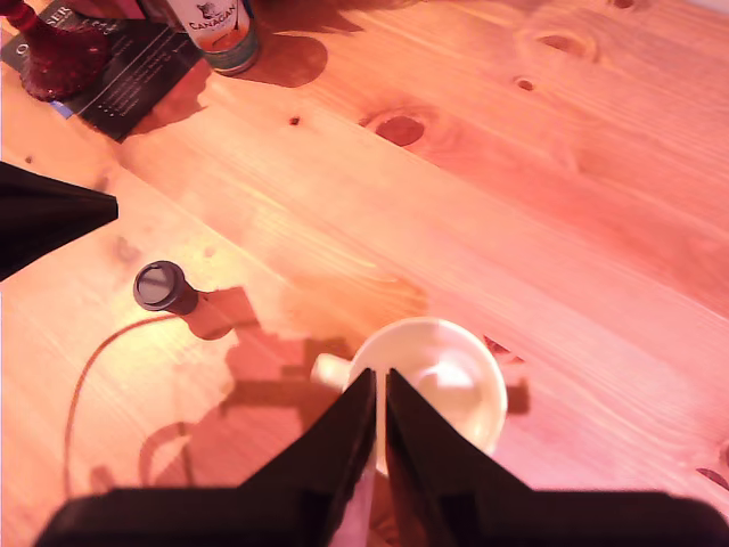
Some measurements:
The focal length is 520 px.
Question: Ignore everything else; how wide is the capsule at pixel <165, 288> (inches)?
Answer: ~1.8 inches

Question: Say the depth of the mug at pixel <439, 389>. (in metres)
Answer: ~0.288 metres

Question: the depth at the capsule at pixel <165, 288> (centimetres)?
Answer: ~35.5 centimetres

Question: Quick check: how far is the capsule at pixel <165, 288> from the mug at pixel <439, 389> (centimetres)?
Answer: ~19.8 centimetres

